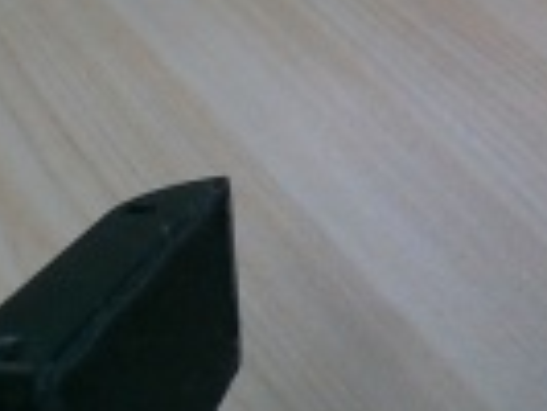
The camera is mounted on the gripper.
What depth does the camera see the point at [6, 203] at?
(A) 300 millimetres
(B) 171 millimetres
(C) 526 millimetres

(B) 171 millimetres

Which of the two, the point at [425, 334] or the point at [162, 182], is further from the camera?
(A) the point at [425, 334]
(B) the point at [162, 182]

(B) the point at [162, 182]

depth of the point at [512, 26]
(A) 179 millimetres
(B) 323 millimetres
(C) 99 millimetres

(A) 179 millimetres

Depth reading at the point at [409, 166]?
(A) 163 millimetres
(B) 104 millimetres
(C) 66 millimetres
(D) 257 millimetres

(A) 163 millimetres

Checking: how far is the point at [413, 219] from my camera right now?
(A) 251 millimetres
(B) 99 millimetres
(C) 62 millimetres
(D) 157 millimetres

(D) 157 millimetres

